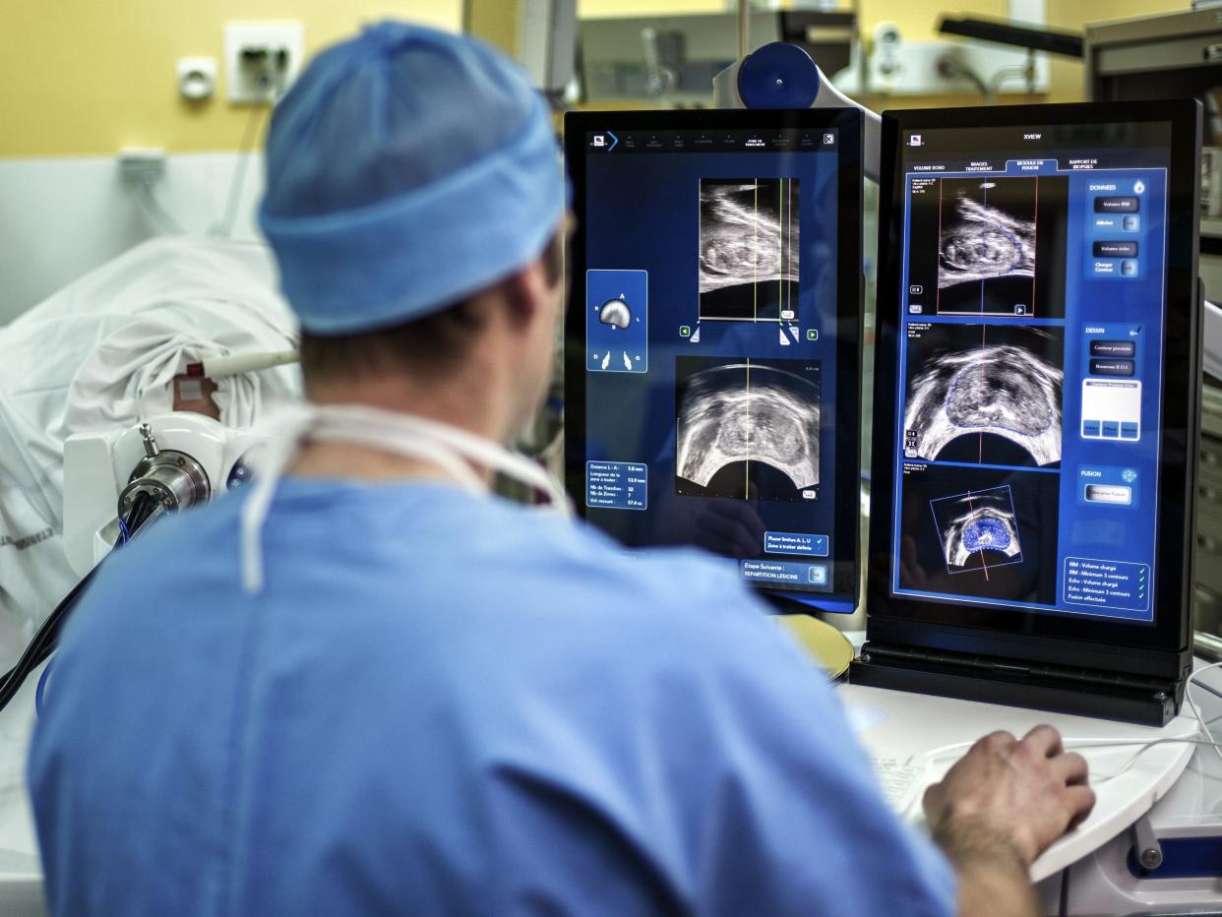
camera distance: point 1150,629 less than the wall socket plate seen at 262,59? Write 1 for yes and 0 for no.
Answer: 1
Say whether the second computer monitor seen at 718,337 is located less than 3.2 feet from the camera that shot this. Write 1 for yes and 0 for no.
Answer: 0
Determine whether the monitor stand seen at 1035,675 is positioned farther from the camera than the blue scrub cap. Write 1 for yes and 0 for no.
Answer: 1
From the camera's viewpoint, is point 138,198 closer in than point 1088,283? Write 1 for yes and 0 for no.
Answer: 0
